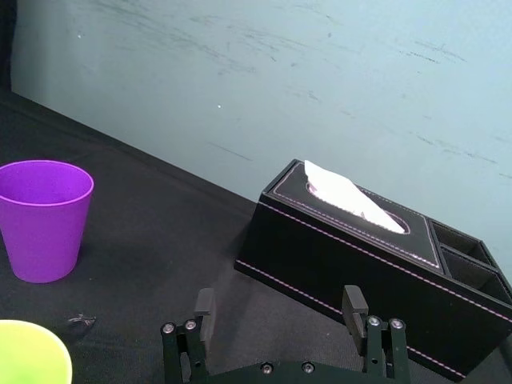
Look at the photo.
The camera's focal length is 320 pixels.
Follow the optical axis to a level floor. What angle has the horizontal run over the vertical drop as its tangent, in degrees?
63°.
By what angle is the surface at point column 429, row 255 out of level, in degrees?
1°.
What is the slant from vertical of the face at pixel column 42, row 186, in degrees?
10°.
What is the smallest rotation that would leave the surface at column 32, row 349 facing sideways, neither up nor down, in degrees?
10°.
